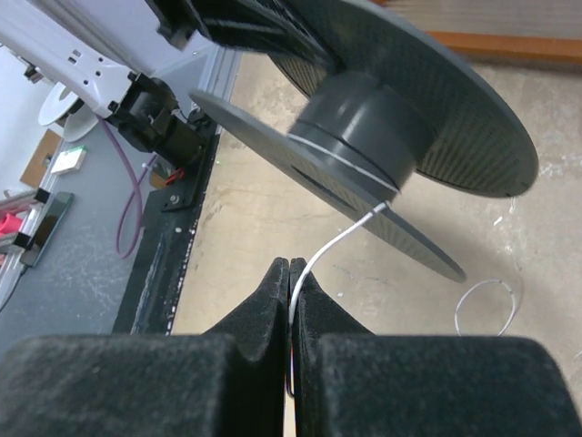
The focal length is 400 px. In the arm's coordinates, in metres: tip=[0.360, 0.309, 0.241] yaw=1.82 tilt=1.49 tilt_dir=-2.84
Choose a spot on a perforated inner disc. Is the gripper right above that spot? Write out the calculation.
Perforated inner disc: pixel (480, 158)
Going straight down, the gripper lands at: (442, 375)
Error right in the image ~ 0.073 m
Error up in the image ~ 0.081 m
Image right, in the arm's axes = (cos(yaw), sin(yaw)) = (cos(1.82), sin(1.82)) = (-0.247, 0.969)
Image up, in the arm's axes = (-sin(yaw), cos(yaw)) = (-0.969, -0.247)
Move = error right * image right + error up * image up = 0.073 * (-0.247, 0.969) + 0.081 * (-0.969, -0.247) = (-0.097, 0.051) m
Target = tip + move = (0.360, 0.309) + (-0.097, 0.051) = (0.263, 0.360) m
Distance to move = sqrt((-0.097)**2 + 0.051**2) = 0.110 m
Lined up (within 0.02 m)? 0.110 >= 0.02, so no
